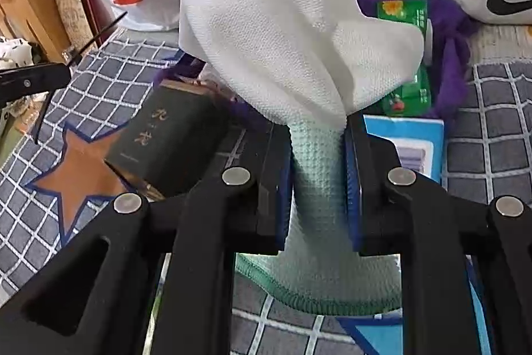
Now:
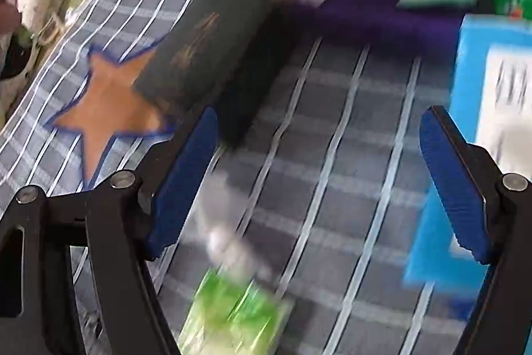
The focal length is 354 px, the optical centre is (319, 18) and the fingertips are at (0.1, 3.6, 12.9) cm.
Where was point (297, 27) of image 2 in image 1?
[229, 118]
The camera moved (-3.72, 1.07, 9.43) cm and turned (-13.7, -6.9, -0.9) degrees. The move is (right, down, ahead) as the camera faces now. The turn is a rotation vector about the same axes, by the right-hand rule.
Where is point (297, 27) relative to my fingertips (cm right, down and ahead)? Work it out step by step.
In image 1: (229, 118)
Lens distortion: too large to triangulate
Depth ≈ 29.8 cm
Right of the camera = (x - centre x) × depth / focal length = (297 - 319) × 29.8 / 354 = -1.9 cm
Down from the camera = (y - centre y) × depth / focal length = (27 - 18) × 29.8 / 354 = 0.8 cm
Offset = (right, down, depth) - fingertips = (-1.9, 0.8, 29.8) - (0.1, 3.6, 12.9) = (-2.0, -2.8, 16.9) cm
Would the fingertips close on that exact spot? no
